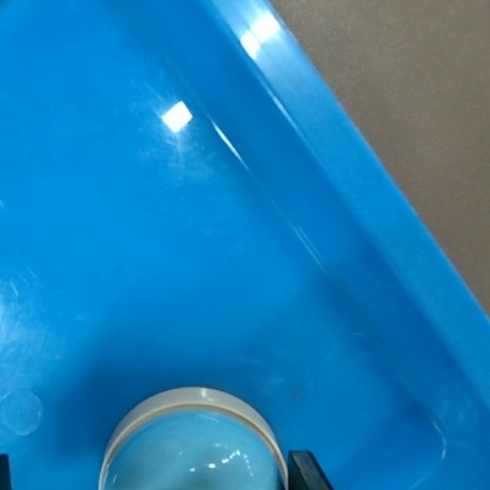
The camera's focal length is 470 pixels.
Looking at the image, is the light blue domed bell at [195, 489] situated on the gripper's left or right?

right

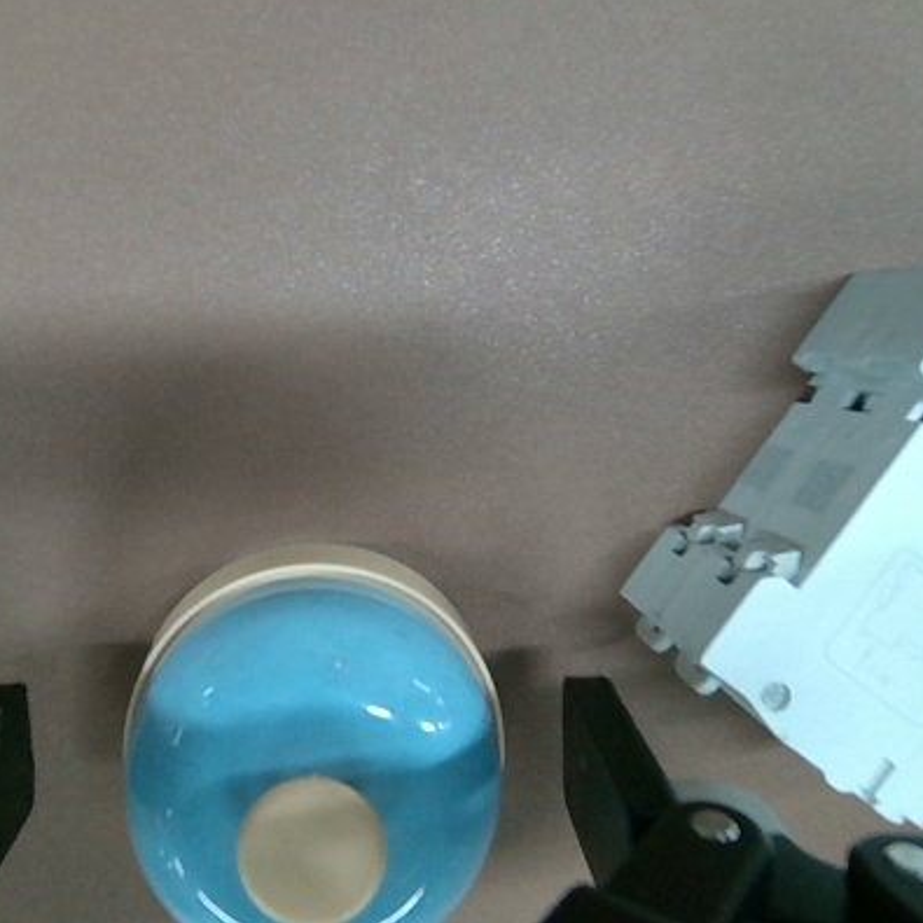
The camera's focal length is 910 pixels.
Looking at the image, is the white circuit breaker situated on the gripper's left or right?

right

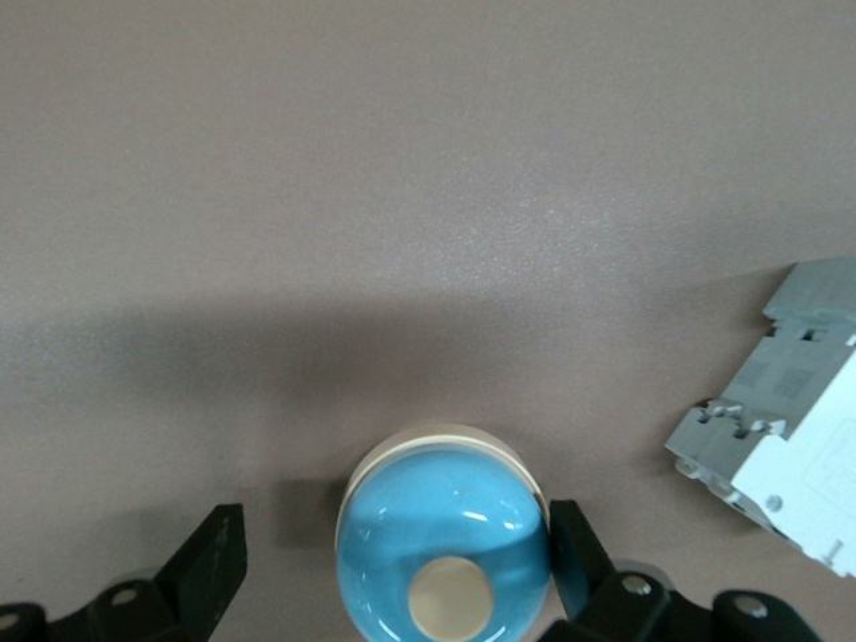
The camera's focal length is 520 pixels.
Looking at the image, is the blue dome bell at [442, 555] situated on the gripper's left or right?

right

